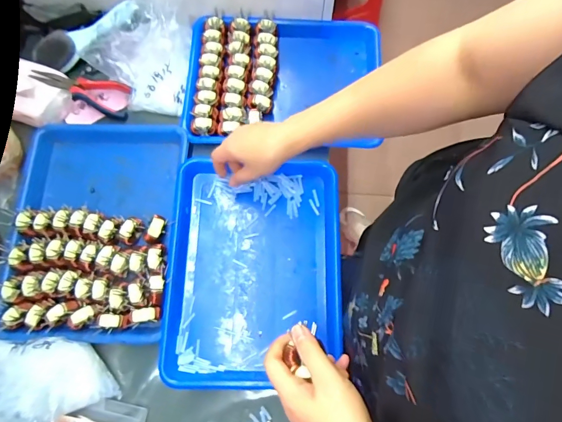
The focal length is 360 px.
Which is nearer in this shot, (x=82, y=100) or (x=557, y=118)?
(x=557, y=118)

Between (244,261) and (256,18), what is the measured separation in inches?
16.83

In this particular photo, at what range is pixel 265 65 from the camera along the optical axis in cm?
59.4

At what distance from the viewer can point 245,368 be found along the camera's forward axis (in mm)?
501

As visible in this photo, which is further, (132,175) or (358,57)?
(358,57)

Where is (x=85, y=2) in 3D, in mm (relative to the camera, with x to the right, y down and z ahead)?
(-333, -355, 614)

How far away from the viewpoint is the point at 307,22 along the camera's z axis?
640mm

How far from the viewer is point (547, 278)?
0.165m

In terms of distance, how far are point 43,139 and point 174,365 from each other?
0.404 meters

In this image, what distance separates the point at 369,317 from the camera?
36.0 centimetres

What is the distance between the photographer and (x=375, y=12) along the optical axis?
1.371m

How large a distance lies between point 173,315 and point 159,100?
34.8cm

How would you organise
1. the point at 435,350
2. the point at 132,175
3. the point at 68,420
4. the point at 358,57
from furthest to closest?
the point at 358,57 > the point at 132,175 > the point at 68,420 > the point at 435,350

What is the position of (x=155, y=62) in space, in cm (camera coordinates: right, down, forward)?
(-20.3, -24.1, 58.2)

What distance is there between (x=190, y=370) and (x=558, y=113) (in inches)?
19.38

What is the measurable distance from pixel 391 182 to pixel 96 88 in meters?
1.006

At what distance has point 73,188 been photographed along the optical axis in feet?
1.891

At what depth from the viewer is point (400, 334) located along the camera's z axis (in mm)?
239

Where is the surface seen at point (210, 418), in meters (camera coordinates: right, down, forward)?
(-0.102, 0.296, 0.513)

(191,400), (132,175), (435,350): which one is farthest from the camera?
(132,175)

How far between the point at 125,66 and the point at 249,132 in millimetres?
254

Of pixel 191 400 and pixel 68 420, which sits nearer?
pixel 68 420

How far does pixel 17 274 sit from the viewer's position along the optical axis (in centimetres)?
50.5
